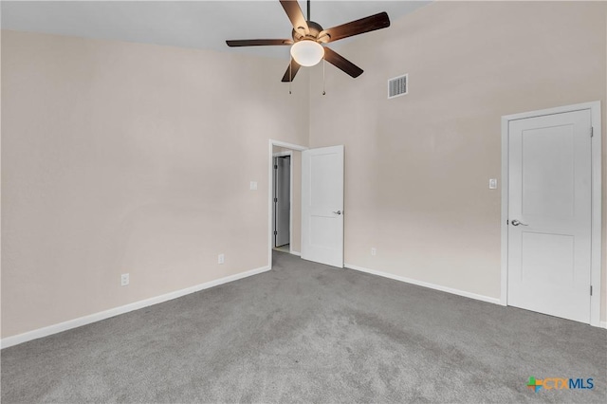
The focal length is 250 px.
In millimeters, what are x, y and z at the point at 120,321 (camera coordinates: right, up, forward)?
(-1761, -1148, 2449)

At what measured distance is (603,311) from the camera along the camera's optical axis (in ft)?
7.68

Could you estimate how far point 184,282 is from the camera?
3064 millimetres

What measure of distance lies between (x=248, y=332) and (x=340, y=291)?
1.32 meters

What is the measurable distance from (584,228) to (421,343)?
1.94m

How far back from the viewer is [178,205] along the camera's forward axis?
2994 mm

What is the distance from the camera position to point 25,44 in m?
2.08

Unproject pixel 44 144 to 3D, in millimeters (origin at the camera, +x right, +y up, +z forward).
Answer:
(-2225, 492, 2178)

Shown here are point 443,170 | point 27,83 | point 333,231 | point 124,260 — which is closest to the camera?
point 27,83

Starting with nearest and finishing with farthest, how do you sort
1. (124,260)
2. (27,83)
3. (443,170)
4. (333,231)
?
(27,83) → (124,260) → (443,170) → (333,231)

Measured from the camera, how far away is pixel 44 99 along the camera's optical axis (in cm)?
217

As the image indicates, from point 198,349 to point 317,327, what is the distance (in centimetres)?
101

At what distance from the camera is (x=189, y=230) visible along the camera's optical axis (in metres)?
3.09

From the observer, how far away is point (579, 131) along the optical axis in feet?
7.88

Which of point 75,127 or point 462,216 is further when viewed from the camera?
point 462,216

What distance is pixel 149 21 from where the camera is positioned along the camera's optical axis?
2.40 metres

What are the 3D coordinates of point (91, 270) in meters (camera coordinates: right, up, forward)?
(-2.03, -0.66, 2.43)

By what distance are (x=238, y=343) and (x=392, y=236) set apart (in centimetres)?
248

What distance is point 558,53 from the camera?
2.48 m

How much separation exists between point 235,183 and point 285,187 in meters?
2.28

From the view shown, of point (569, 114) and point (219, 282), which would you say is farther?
point (219, 282)

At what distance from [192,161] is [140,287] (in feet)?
4.96

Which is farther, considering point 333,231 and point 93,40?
point 333,231
